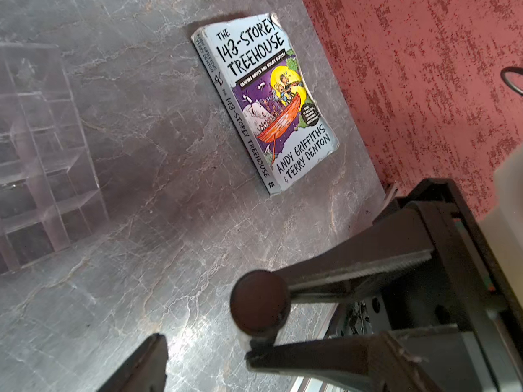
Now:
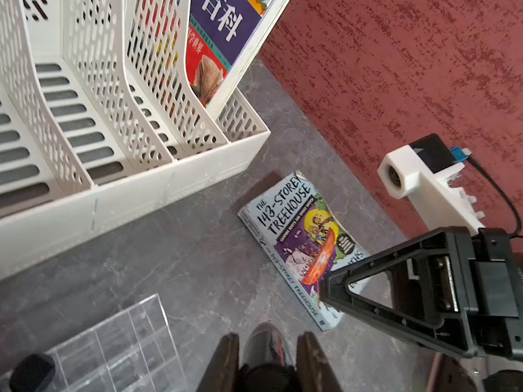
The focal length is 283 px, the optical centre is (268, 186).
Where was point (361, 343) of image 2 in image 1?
[304, 215]
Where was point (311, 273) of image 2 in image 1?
[269, 131]
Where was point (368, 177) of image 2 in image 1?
[338, 70]
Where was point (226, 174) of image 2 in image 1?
out of view
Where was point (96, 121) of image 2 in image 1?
out of view
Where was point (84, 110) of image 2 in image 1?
out of view
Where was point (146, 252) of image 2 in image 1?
[50, 28]
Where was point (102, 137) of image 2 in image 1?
out of view
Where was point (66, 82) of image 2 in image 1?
out of view
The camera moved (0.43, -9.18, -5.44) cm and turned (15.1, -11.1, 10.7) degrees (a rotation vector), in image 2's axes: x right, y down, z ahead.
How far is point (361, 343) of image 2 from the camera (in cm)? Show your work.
In image 1: (304, 215)
Lens distortion: small, but non-square pixels can throw off triangulation
Estimated depth ≈ 40.9 cm
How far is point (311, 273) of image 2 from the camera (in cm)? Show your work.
In image 1: (269, 131)
Lens distortion: small, but non-square pixels can throw off triangulation
Estimated depth ≈ 39.9 cm
